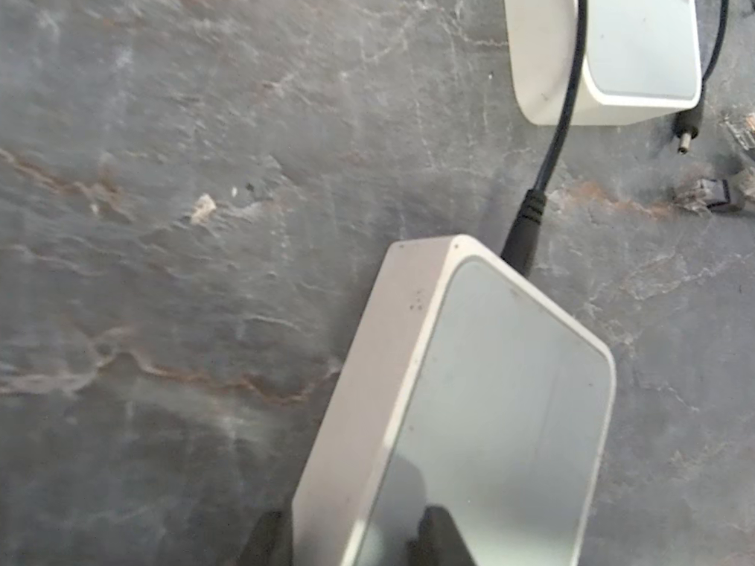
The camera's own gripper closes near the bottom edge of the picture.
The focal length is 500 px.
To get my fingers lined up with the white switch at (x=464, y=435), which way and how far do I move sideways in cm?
right 2.6
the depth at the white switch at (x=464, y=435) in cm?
10.4
